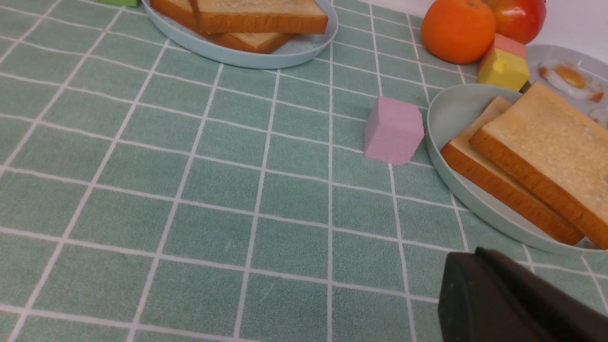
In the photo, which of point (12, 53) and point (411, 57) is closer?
point (12, 53)

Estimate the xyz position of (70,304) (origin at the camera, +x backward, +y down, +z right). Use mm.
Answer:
(-208, 62, -114)

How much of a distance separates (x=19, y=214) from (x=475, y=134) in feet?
0.990

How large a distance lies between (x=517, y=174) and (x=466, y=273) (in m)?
0.245

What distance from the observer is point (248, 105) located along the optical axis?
360 millimetres

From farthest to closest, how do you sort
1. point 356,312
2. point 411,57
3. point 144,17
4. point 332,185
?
point 411,57 → point 144,17 → point 332,185 → point 356,312

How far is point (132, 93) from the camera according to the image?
0.332m

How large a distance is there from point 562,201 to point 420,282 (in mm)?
122

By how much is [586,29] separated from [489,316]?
0.605m

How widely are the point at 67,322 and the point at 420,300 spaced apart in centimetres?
19.2

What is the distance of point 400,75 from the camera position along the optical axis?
18.56 inches

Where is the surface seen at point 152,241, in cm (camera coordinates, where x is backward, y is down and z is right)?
(-24.5, 3.7, -8.8)

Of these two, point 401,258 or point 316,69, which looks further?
point 316,69

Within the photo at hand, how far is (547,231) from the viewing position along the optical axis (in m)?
0.322

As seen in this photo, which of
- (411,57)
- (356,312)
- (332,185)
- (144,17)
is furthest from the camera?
(411,57)

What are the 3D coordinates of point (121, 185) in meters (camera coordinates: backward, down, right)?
(-0.267, 0.006, -0.115)

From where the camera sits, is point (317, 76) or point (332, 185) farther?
point (317, 76)

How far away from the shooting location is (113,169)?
274 mm

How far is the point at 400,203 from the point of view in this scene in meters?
0.323

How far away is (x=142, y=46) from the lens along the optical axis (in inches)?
14.93

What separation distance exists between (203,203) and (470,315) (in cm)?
21.1

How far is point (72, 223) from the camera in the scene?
0.239 m

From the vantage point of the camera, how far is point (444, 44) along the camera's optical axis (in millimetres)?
465
